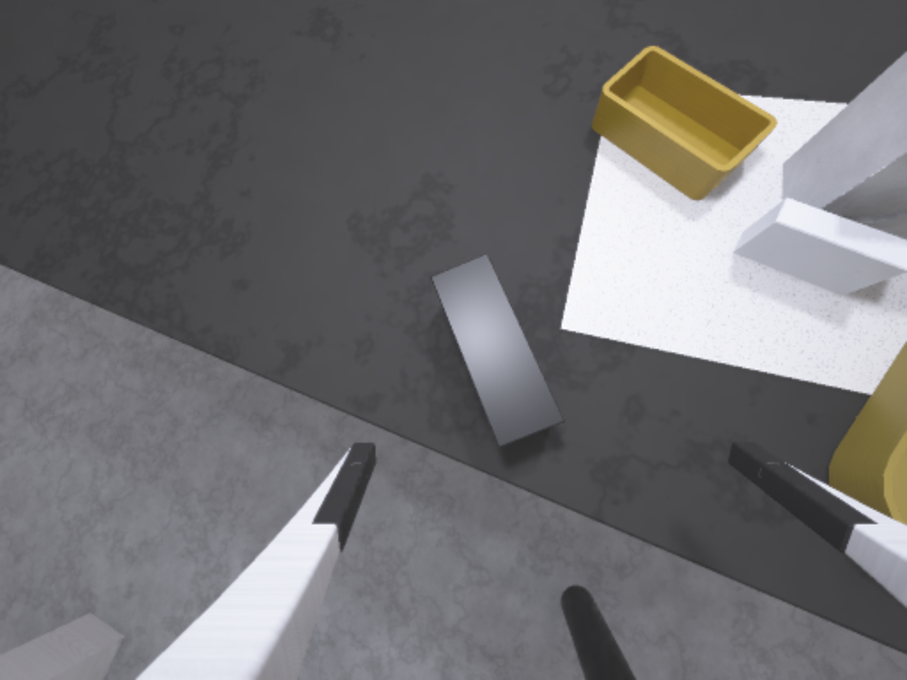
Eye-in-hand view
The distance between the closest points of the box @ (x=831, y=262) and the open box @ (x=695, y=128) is 36 mm.
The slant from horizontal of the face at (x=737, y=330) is 0°.
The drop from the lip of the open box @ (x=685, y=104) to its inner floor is 27 mm.
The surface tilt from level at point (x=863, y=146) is 90°.
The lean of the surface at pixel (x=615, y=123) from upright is 0°.
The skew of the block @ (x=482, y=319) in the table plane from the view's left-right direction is 69°.
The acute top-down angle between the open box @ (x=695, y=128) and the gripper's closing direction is 48°.
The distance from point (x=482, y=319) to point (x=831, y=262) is 215 mm.
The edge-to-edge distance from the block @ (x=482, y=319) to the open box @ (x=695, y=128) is 150 mm.
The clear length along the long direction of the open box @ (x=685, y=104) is 98 mm.
